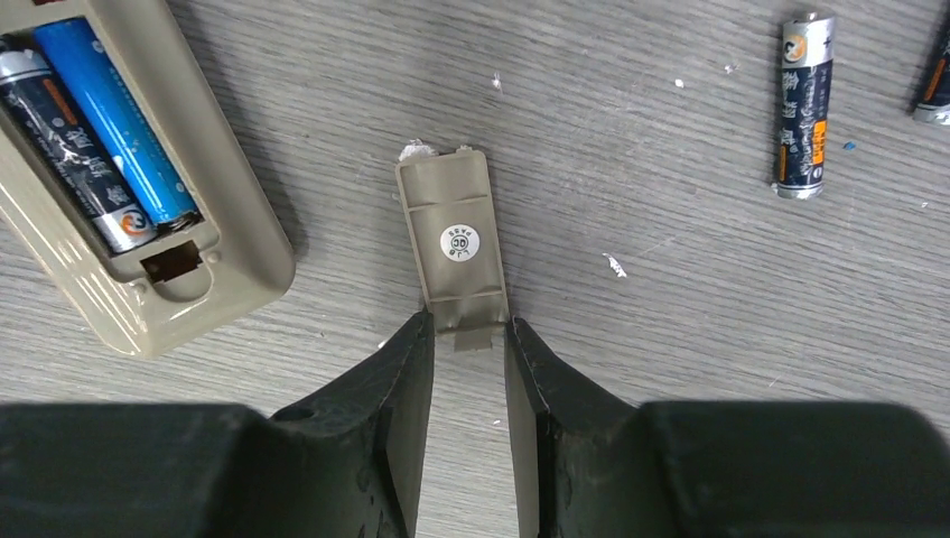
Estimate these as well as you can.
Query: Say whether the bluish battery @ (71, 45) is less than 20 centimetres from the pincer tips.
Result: yes
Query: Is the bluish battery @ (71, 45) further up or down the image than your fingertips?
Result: up
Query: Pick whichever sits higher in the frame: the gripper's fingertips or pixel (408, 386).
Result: the gripper's fingertips
